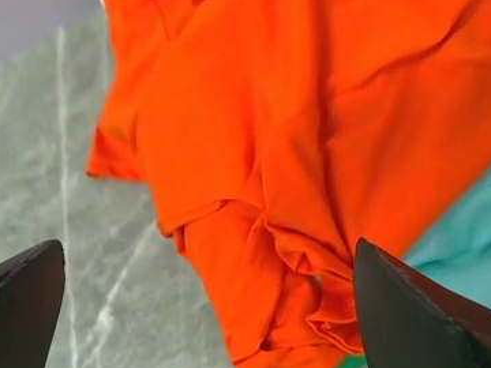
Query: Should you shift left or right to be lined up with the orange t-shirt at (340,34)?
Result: right
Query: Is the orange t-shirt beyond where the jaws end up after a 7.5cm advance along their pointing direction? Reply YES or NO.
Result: YES
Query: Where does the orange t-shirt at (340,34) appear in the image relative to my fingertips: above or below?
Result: above
